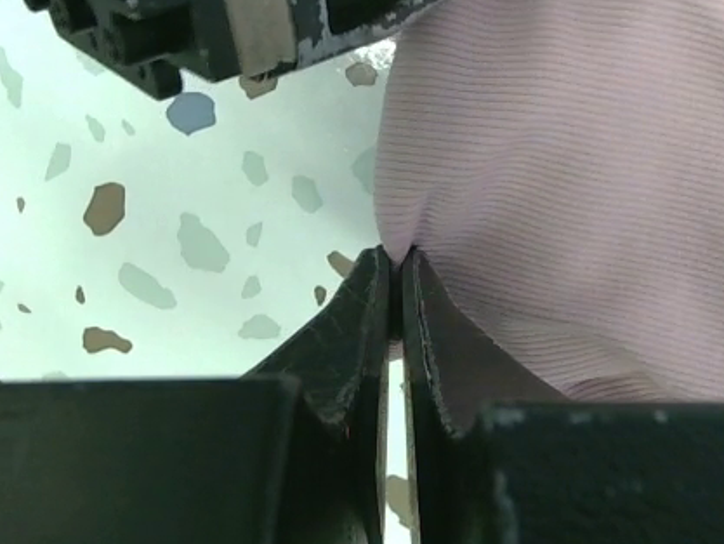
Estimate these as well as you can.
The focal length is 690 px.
Prompt: my fingertips and the pink fabric near x=660, y=160, less than 10 centimeters apart?
[a] Yes [b] No
Response: a

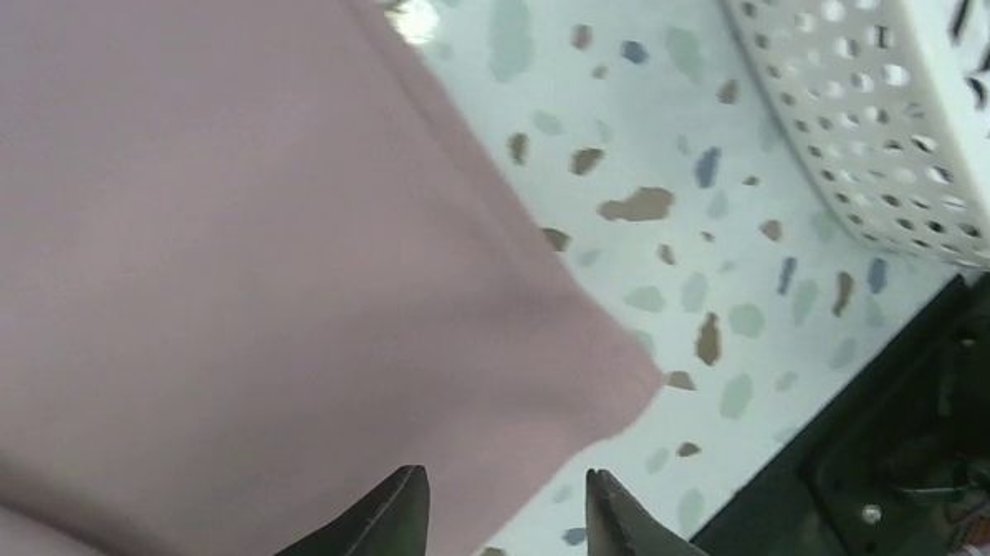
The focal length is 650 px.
Prompt: my fingertips and the basket near x=851, y=55, less than 30 centimeters apart?
[a] Yes [b] No
Response: a

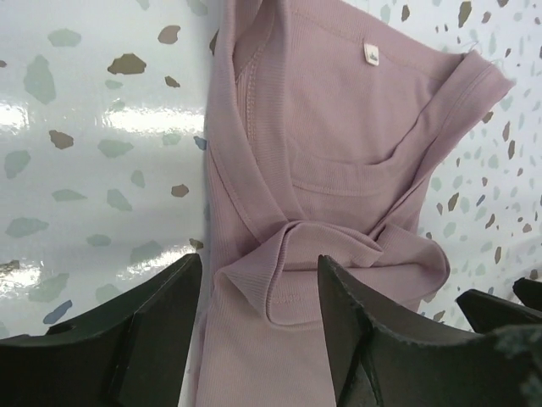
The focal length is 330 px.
Prompt: my fingertips and the pink fabric near x=328, y=142, less than 20 centimeters apart?
[a] No [b] Yes
Response: b

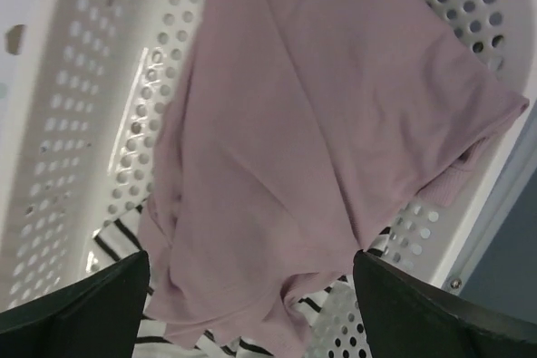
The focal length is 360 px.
Prompt: my fingertips and the basket near x=98, y=72, less than 20 centimeters apart?
[a] Yes [b] No
Response: a

